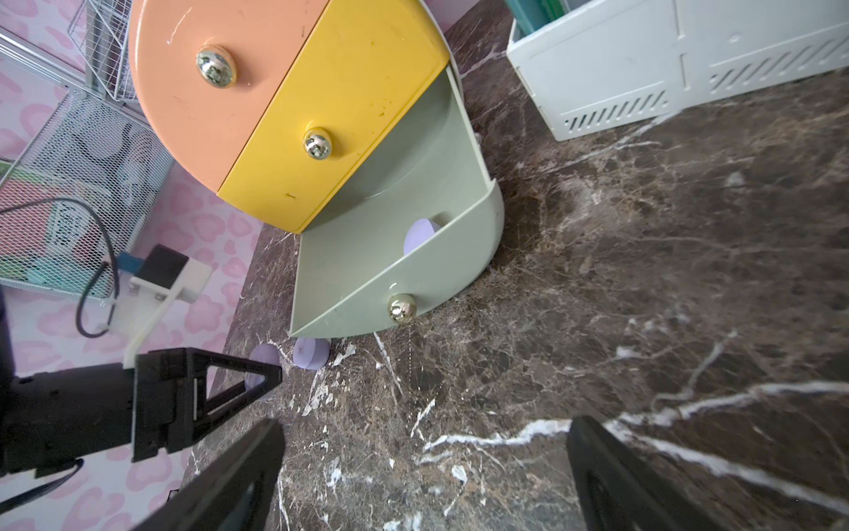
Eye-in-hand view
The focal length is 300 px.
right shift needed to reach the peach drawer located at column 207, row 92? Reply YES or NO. NO
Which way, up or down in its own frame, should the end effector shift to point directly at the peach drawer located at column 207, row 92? Up
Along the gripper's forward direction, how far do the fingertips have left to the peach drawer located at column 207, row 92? About 17.1 cm
